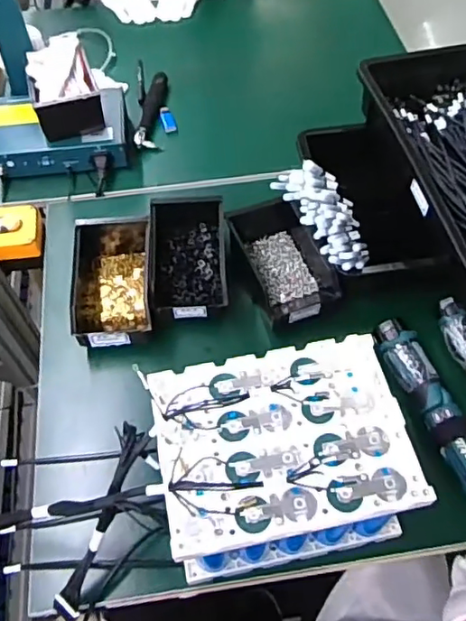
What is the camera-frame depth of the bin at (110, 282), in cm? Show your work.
Opposite edges: (109, 219), (113, 346)
True size parallel to the image plane ≈ 17.6 cm
Size in pixels = √((113 - 109)² + (346 - 219)²) = 127 px
Focal length ≈ 560 px
Distance = focal length × true size / size in pixels = 560 × 17.6 / 127 = 77.6 cm
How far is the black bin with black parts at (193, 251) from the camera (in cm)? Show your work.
Opposite edges: (183, 198), (190, 317)
True size parallel to the image plane ≈ 16.9 cm
Size in pixels = √((190 - 183)² + (317 - 198)²) = 119 px
Distance = focal length × true size / size in pixels = 560 × 16.9 / 119 = 79.5 cm
